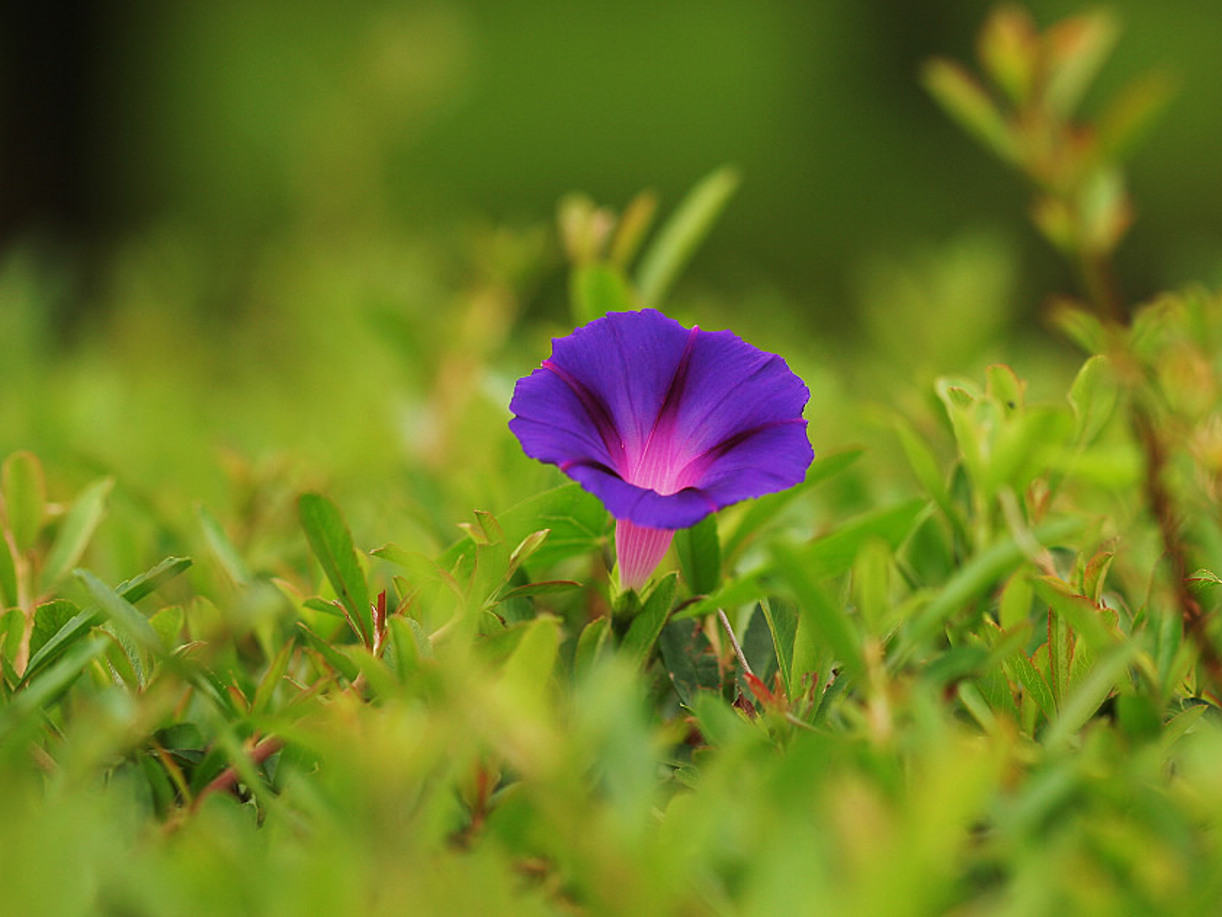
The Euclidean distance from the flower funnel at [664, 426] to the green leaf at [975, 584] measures seventy-seven millimetres.
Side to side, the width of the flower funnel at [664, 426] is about fifty-six millimetres.
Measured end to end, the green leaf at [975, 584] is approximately thirty-eight millimetres.
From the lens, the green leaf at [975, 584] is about two hundred ninety-nine millimetres away.
